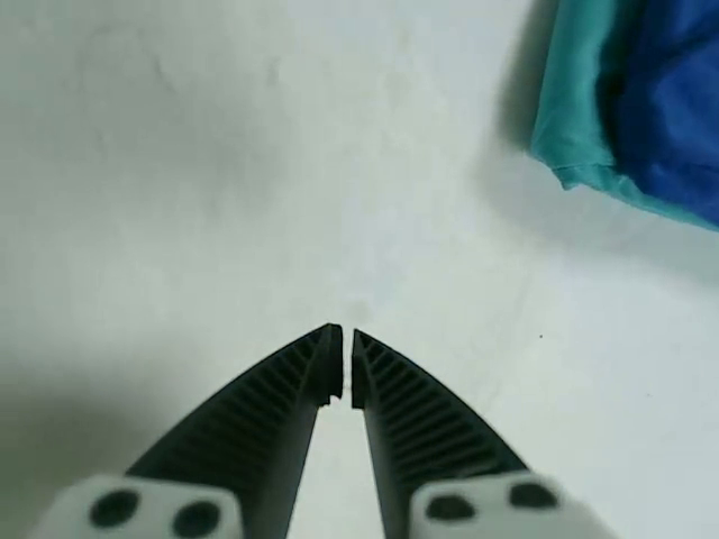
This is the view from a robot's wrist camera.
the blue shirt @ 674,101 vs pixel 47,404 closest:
the blue shirt @ 674,101
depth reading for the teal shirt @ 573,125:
0.161 m
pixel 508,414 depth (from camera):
0.205 m
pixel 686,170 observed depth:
0.147 m
